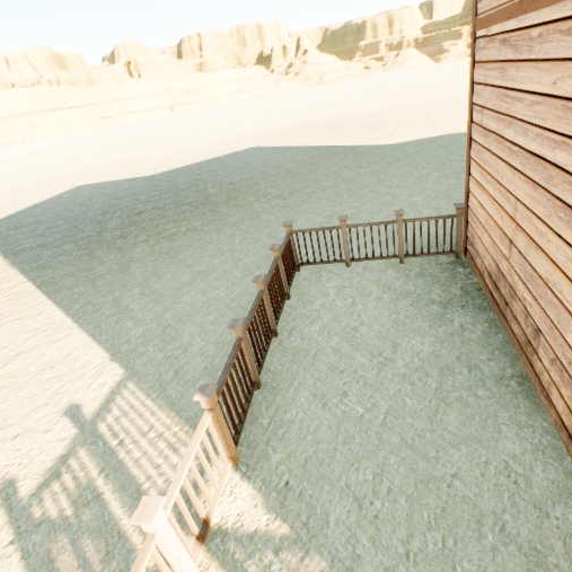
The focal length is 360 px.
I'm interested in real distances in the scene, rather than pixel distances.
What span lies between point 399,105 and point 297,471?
3072 centimetres

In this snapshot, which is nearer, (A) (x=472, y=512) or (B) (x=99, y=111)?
(A) (x=472, y=512)

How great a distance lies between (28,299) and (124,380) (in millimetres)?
4735

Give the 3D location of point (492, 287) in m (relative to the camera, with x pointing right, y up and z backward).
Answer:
(2.95, 0.00, -4.97)

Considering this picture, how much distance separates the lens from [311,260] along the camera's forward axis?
7458mm

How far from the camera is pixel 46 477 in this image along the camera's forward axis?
13.9ft

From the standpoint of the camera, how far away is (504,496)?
305 cm

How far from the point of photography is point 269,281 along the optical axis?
17.5 feet

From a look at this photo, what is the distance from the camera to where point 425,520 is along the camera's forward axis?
305 cm

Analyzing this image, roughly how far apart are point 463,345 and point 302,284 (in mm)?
2980

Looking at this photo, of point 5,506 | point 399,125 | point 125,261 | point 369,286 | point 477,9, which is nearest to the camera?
point 5,506

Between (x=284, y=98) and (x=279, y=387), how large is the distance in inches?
2963

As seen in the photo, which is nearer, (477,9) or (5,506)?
(5,506)

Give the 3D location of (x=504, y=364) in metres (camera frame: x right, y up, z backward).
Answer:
(2.60, -0.92, -4.18)

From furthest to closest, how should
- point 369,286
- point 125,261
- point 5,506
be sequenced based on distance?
point 125,261 > point 369,286 > point 5,506

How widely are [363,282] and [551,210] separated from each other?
3476 millimetres

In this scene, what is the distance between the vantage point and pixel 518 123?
353 centimetres

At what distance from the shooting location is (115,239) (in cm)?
1105

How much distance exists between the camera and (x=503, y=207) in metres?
4.21

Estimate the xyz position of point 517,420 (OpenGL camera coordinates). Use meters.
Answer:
(2.34, -1.34, -3.58)

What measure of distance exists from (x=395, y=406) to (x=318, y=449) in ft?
3.17

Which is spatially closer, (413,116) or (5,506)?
(5,506)

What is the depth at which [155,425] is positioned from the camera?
4.55 metres
